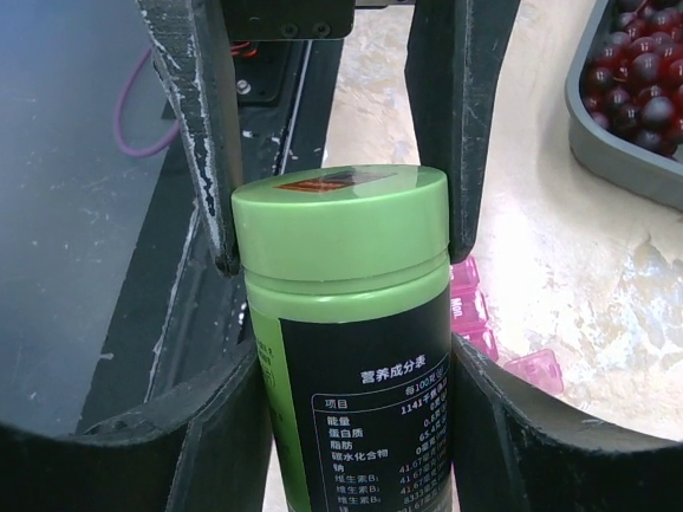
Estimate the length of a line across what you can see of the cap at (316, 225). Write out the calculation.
Actual span: about 4.5 cm
Endpoints: (237, 233), (447, 213)
Span in pixels = sqrt((447 - 237)^2 + (233 - 213)^2) = 211 px
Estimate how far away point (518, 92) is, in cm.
41.9
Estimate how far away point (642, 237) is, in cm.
35.4
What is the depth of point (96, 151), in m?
0.447
